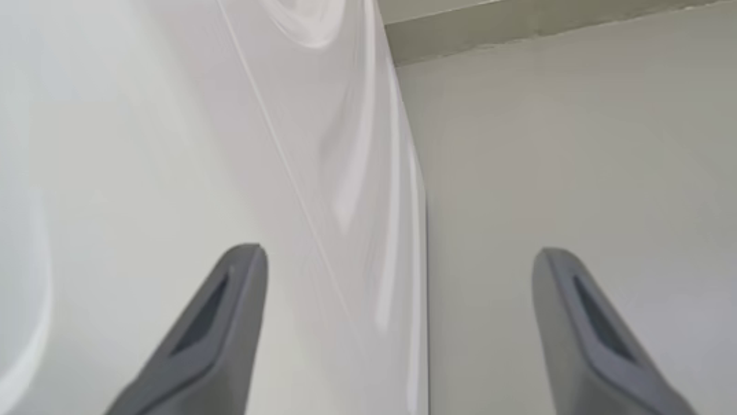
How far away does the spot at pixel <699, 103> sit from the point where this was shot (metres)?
0.758 m.
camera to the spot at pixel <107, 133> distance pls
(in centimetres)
22.3 cm.
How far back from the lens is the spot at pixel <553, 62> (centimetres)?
88.2 cm.
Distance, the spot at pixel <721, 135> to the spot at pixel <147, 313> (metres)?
0.650 m.
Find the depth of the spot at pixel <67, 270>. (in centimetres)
26.8 cm.
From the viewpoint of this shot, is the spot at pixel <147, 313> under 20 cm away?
No.
